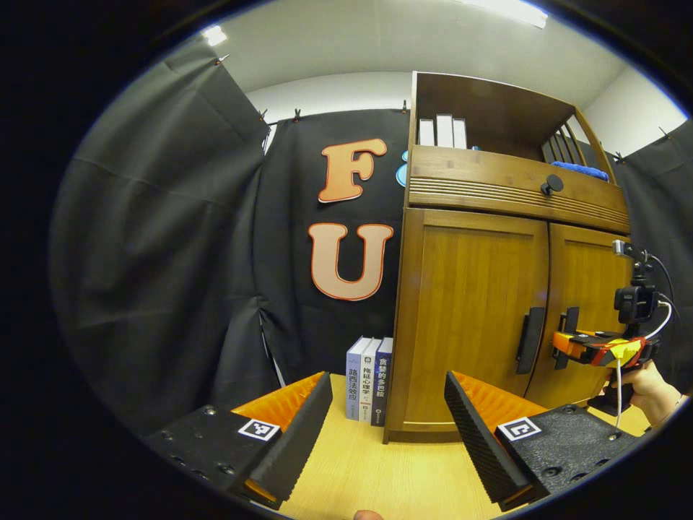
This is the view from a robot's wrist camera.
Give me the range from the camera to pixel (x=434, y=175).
~38.9 centimetres.
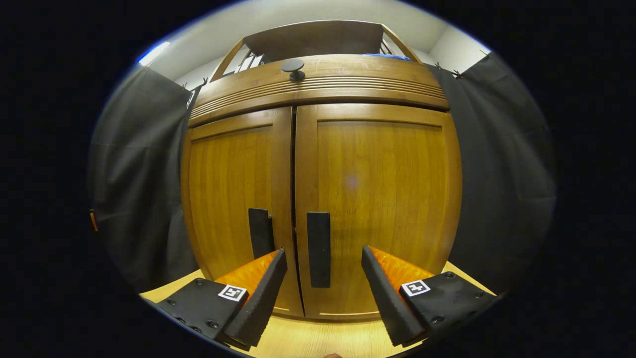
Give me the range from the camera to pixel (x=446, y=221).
~20.1 centimetres.
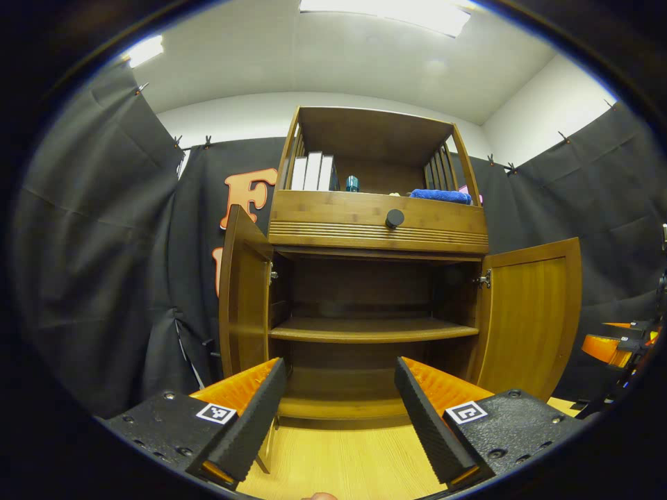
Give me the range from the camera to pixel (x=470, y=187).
~56.2 centimetres.
